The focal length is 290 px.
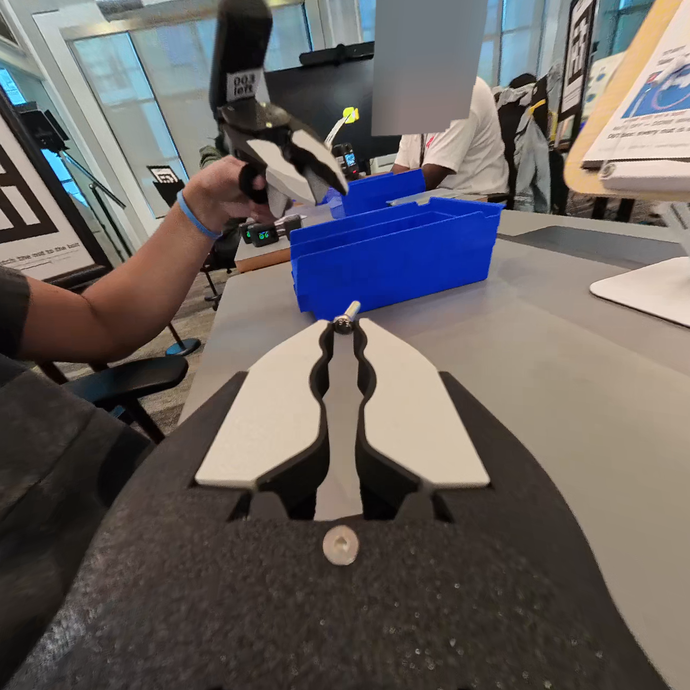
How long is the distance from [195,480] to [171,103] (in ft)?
18.15

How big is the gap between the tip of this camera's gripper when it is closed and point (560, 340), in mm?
258

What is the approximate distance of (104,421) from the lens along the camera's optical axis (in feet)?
0.94

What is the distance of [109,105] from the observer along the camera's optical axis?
3744 mm

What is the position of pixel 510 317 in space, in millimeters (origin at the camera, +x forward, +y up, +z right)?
(340, 33, 194)

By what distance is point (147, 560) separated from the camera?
1.98 inches

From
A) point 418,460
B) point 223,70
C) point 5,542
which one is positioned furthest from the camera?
point 223,70

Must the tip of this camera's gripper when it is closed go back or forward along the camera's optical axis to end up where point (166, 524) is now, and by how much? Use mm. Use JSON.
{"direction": "back", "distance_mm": 88}

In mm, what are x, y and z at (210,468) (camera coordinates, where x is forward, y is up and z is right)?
(65, -28, -31)

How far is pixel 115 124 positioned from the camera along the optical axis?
384.4 centimetres

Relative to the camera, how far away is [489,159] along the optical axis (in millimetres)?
1194

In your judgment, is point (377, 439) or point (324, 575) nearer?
point (324, 575)

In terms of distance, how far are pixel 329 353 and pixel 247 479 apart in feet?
0.21

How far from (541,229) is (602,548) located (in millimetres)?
617

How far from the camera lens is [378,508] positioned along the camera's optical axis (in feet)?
0.60

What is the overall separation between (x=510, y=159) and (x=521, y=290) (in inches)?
49.51

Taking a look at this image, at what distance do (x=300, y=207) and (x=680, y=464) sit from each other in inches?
69.83

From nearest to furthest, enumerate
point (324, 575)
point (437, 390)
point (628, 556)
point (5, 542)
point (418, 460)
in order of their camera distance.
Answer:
1. point (324, 575)
2. point (418, 460)
3. point (437, 390)
4. point (628, 556)
5. point (5, 542)

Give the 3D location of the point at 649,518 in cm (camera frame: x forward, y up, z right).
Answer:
(15.3, -9.2, 16.1)

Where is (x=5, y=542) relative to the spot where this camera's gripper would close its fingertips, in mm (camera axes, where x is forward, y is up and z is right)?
(59, -148, -237)

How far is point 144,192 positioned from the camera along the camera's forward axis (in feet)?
13.95

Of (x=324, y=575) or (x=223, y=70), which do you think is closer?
(x=324, y=575)

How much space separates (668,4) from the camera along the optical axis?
266 mm

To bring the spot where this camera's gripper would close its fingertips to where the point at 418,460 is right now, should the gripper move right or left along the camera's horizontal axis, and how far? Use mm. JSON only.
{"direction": "right", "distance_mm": 17}

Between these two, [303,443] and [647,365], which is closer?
[303,443]

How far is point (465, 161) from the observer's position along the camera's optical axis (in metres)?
1.19

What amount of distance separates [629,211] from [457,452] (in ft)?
10.66
